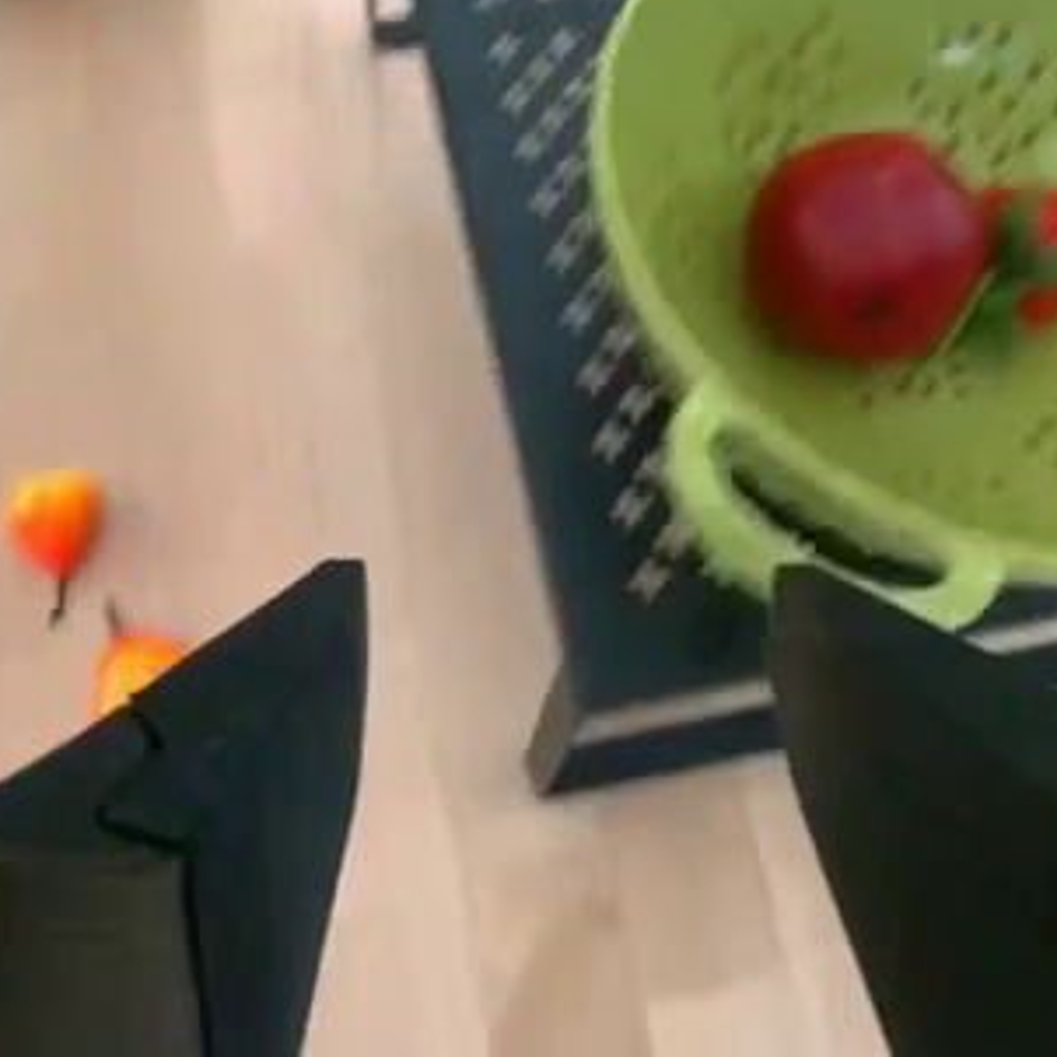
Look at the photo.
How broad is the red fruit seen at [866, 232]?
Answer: About 0.05 metres.
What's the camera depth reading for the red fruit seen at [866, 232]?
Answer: About 0.22 metres.
